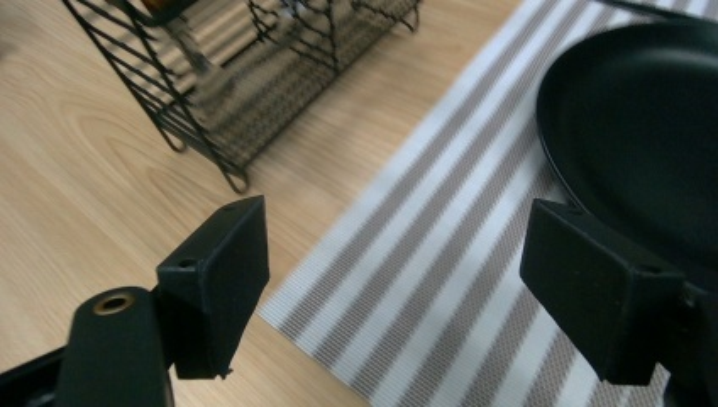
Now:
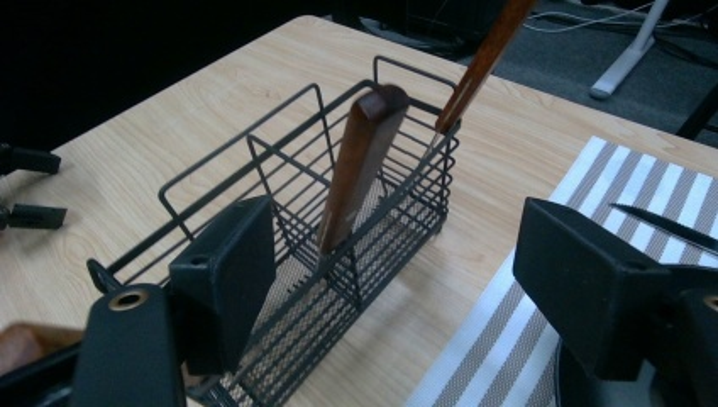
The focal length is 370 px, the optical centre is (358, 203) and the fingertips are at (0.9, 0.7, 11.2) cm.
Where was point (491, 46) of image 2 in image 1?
out of view
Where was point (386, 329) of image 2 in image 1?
[364, 108]
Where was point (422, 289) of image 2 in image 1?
[399, 75]
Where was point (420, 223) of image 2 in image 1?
[390, 15]
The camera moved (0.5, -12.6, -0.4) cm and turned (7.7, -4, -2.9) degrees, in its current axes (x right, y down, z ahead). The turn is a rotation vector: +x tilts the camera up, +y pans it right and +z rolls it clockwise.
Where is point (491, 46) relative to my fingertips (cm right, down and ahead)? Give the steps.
Same point in image 1: out of view, so can't triangulate
Depth by eye ≈ 17.2 cm
Right of the camera = (x - centre x) · depth / focal length = (491 - 358) · 17.2 / 370 = 6.2 cm
Down from the camera = (y - centre y) · depth / focal length = (46 - 203) · 17.2 / 370 = -7.3 cm
From the fingertips = (right, down, depth) - fingertips = (6.2, -7.3, 17.2) - (0.9, 0.7, 11.2) = (5.3, -8.0, 6.0) cm
Is that point where the fingertips would close? no
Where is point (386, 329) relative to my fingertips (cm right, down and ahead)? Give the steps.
Same point in image 1: (364, 108)
Lens distortion: small
Without the rotation = (364, 108) rotated by (-7.7, 4, 2.9) degrees = (393, 160)
Disparity in y = 160 - 329 = -169 px
Pixels from centre = 160 - 203 = -43 px
Depth = (focal length · move down - pixels from centre · move ahead) / disparity = (370 · (-12.6) - (-43) · (-0.4)) / (-169) = (-4662 - 17.2) / (-169) = -4679.2 / (-169) = 27.7 cm
Right of the camera = (x - centre x) · depth / focal length = (386 - 358) · 27.7 / 370 = 2.1 cm
Down from the camera = (y - centre y) · depth / focal length = (329 - 203) · 27.7 / 370 = 9.4 cm
From the fingertips = (right, down, depth) - fingertips = (2.1, 9.4, 27.7) - (0.9, 0.7, 11.2) = (1.2, 8.7, 16.5) cm
Is that point where the fingertips would close? no
